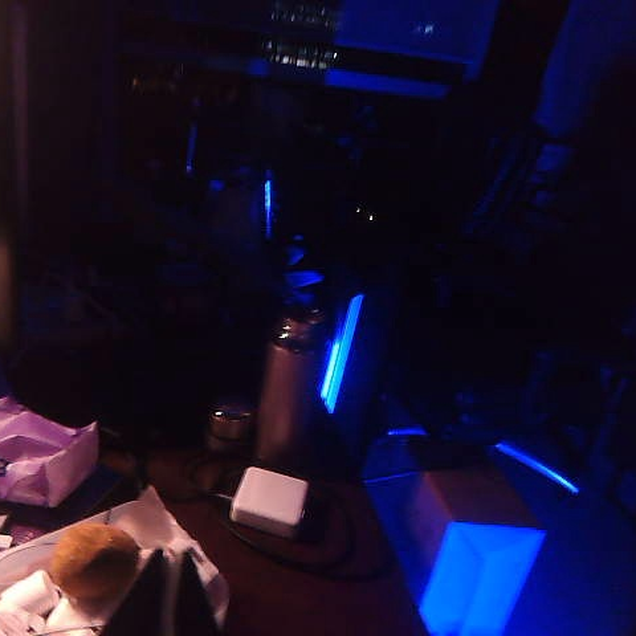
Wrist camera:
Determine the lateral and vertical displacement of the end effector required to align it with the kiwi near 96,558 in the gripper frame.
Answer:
Go 101mm left and 323mm down.
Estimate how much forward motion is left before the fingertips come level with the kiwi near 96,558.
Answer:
265mm from the fingertips.
